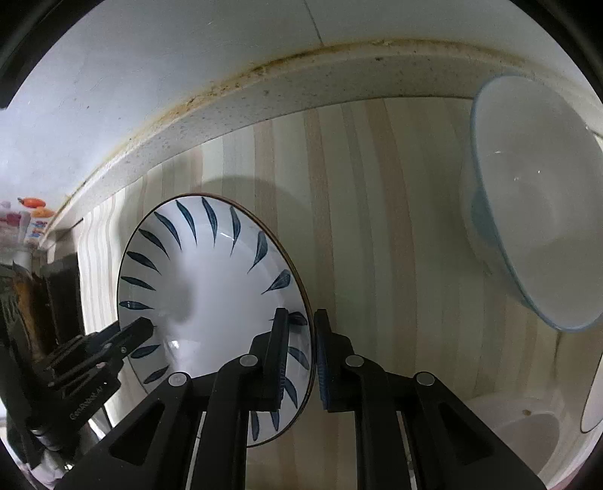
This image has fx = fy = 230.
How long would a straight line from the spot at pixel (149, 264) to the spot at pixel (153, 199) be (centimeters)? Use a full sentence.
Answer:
distance from the spot at pixel (149, 264) to the spot at pixel (153, 199) is roughly 6.9 cm
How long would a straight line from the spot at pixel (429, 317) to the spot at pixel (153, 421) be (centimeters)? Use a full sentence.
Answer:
distance from the spot at pixel (429, 317) to the spot at pixel (153, 421) is roughly 14.7 cm
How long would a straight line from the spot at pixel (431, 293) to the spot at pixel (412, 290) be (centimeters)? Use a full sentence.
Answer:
distance from the spot at pixel (431, 293) to the spot at pixel (412, 290) is roughly 1.3 cm
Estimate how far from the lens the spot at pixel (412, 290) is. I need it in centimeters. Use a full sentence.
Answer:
From the lens, the spot at pixel (412, 290) is about 13.0 cm away.
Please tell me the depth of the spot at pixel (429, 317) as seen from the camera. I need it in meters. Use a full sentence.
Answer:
The depth of the spot at pixel (429, 317) is 0.125 m.
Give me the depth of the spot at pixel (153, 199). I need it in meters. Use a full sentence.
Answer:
The estimated depth of the spot at pixel (153, 199) from the camera is 0.201 m.
